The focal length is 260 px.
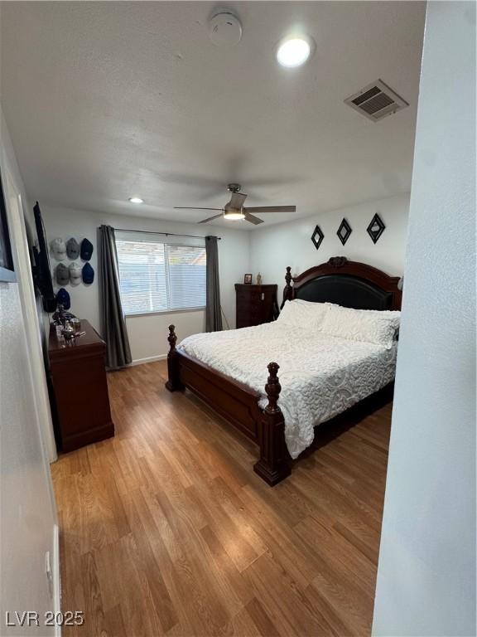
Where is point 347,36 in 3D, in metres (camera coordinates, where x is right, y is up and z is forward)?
(0.42, 1.09, 1.01)

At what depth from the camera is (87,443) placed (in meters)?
2.27

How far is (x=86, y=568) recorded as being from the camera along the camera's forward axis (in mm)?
1316

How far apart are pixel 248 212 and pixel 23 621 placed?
9.38ft

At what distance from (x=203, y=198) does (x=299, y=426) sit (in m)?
2.67

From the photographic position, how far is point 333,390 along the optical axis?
2.13m

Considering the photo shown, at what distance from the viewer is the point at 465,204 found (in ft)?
1.55

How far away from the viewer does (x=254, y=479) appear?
1.86 m

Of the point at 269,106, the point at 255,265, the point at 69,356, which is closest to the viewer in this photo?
the point at 269,106

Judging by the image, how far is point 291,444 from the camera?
6.15ft

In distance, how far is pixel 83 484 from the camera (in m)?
1.85

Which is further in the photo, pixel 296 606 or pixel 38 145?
pixel 38 145

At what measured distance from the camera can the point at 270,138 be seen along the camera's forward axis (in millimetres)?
1751

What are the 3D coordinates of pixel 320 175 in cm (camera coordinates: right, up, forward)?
(78, 135, 245)

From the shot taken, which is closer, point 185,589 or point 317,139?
point 185,589

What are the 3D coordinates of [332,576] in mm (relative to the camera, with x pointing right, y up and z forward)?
(463, -1268, 1274)

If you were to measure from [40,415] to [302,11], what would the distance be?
2.65 meters

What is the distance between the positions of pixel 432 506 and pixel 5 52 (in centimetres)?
208

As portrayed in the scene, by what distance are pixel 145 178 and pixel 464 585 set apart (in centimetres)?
298

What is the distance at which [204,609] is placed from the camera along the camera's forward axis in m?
1.15

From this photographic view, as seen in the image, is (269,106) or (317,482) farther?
(317,482)

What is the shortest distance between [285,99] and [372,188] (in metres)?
1.98

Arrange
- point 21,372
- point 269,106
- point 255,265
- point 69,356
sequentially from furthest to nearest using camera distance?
1. point 255,265
2. point 69,356
3. point 269,106
4. point 21,372
